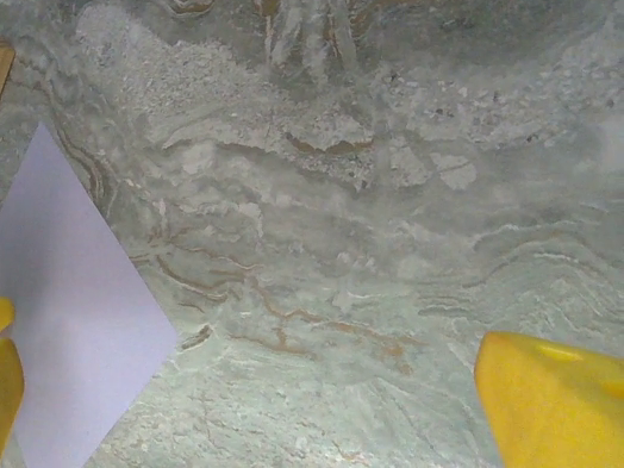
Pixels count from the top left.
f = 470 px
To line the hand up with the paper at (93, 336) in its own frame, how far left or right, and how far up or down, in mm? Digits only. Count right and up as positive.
-96, -141
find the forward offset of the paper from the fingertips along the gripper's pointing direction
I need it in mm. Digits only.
154
